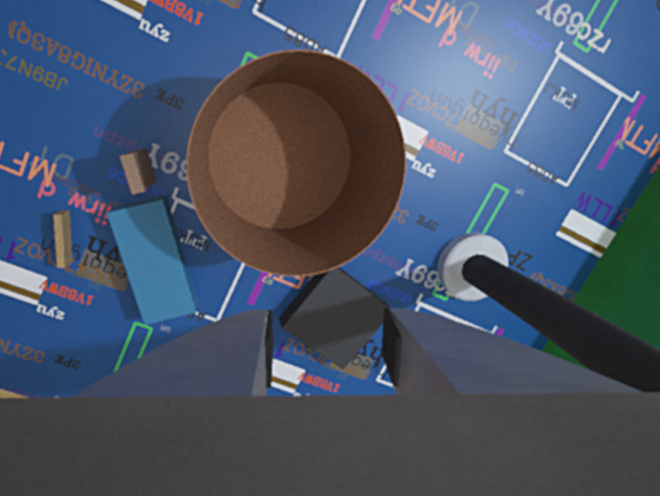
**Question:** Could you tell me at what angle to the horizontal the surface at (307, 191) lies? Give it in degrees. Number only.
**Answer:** 0

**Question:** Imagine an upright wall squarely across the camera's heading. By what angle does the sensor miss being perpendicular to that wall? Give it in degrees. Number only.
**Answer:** 20

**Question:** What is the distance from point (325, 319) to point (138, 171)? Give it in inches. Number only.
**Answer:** 11.1

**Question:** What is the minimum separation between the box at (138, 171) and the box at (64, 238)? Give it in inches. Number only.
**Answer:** 3.6

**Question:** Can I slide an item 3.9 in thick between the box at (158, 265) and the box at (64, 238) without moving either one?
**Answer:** Nope.

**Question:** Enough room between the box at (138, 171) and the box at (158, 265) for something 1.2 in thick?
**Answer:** Nope.

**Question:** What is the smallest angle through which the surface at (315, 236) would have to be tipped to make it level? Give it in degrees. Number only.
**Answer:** 84

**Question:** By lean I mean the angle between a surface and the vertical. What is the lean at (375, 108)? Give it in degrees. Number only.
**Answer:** 5

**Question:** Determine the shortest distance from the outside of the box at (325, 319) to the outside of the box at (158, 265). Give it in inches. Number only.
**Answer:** 4.2

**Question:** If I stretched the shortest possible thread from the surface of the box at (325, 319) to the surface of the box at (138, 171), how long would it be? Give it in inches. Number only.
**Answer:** 8.8

